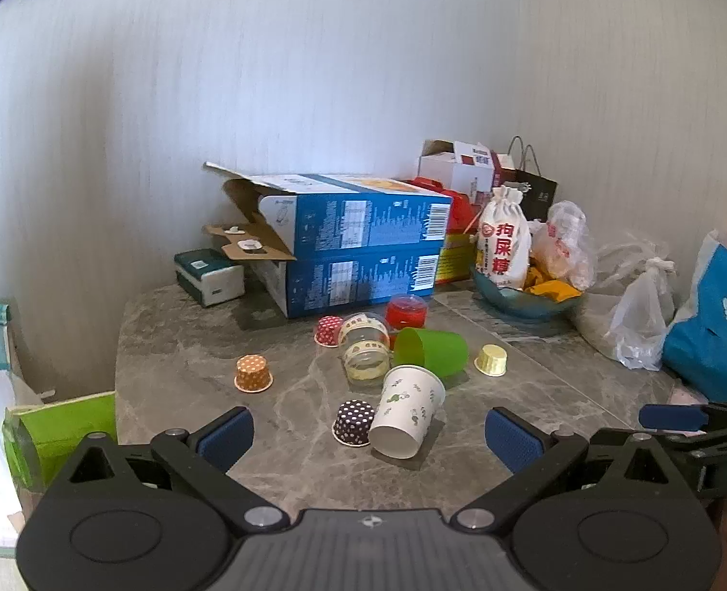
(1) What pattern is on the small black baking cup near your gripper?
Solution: white polka dots
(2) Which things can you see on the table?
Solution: I can see several cups, small patterned baking cups, a red container, cardboard boxes, a bowl of packets and some plastic bags.
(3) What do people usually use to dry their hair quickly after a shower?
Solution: a hair dryer
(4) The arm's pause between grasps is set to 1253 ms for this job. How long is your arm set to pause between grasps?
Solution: My arm is set to pause for 1253 ms between grasps.
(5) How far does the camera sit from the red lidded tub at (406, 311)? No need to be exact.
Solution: 52 cm
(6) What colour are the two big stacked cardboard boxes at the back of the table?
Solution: The two big stacked boxes are mainly blue.
